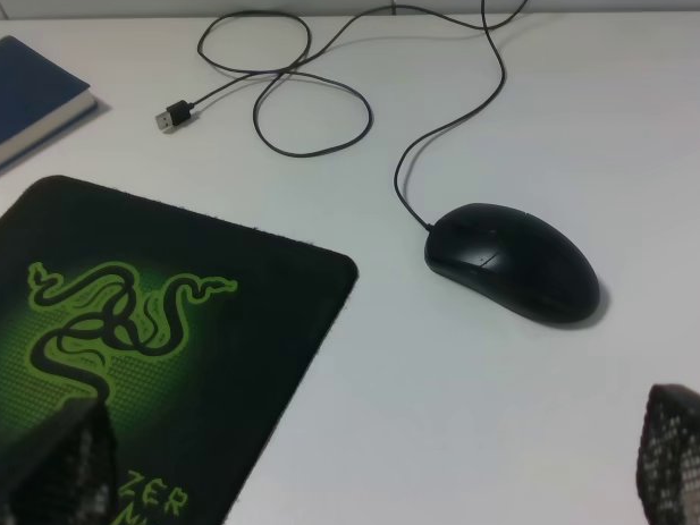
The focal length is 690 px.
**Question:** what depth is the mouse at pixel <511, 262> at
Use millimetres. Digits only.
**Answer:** 413

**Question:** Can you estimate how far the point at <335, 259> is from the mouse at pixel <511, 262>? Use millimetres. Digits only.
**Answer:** 120

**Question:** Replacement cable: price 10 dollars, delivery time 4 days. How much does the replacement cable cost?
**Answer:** The replacement cable costs 10 dollars.

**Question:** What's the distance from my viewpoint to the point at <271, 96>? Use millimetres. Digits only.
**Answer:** 590

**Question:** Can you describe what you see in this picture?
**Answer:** A wired computer mouse lies on a white surface with its USB cable looped behind it, next to a dark mat with a snake logo and part of a blue book at the left edge.

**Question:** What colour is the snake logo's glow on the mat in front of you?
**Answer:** The glow around the logo is green.

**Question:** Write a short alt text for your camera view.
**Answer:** Black wired mouse and a Razer mouse pad on a white tabletop, seen between two dark gripper fingers.

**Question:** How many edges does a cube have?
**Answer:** A cube has 12 edges.

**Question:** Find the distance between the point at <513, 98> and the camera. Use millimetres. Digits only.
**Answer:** 556

